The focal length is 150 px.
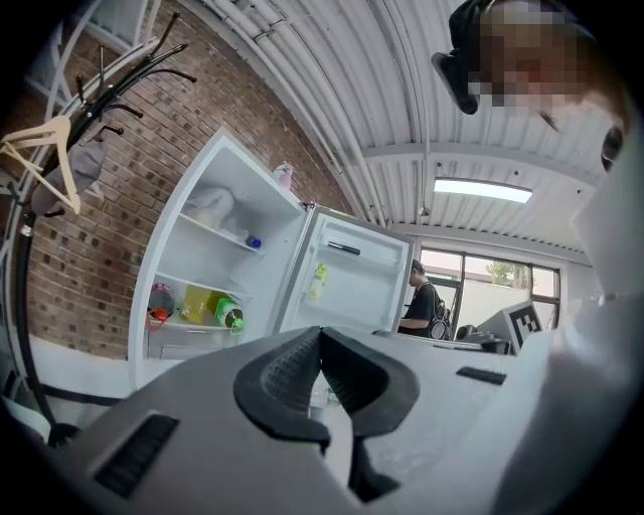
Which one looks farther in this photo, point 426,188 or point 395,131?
point 426,188

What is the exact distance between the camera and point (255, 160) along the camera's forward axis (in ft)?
1.440

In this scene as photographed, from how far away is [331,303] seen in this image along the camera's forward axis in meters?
0.555

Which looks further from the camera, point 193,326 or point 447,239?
point 447,239

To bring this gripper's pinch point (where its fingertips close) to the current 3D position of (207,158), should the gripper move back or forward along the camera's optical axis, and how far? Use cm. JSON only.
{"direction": "forward", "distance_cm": 20.9}

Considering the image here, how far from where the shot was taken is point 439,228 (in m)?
2.615

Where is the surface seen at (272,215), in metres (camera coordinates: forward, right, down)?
(0.765, -0.266, -0.203)

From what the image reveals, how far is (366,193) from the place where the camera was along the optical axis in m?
2.168

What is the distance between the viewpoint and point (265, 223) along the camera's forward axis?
0.783 metres

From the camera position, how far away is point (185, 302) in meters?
0.458

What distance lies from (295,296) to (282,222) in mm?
365

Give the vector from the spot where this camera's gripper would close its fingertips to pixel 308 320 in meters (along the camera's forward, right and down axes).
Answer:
(0.431, -0.062, 0.195)

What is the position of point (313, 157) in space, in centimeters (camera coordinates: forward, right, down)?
(151.4, -10.3, -107.4)

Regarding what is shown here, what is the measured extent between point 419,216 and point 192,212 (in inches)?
127.43

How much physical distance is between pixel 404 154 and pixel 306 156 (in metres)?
1.085

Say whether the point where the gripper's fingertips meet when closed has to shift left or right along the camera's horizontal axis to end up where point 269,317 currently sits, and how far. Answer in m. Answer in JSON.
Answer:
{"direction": "left", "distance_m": 0.227}

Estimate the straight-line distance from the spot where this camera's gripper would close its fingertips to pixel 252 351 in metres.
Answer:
0.062

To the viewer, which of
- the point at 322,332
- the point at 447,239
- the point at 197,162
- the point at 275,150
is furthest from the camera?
the point at 447,239

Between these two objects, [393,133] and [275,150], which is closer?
[275,150]

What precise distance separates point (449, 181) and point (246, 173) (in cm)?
184.6

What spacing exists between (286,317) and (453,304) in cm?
333.1

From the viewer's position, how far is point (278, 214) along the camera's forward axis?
73.9 centimetres

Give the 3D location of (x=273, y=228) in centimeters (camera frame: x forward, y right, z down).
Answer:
(73.7, -24.9, -12.8)

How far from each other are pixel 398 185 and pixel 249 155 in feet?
7.558

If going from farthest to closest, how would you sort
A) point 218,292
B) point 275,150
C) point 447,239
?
point 447,239, point 275,150, point 218,292

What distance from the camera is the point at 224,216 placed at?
61.7 centimetres

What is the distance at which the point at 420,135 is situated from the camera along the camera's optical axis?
125.5 centimetres
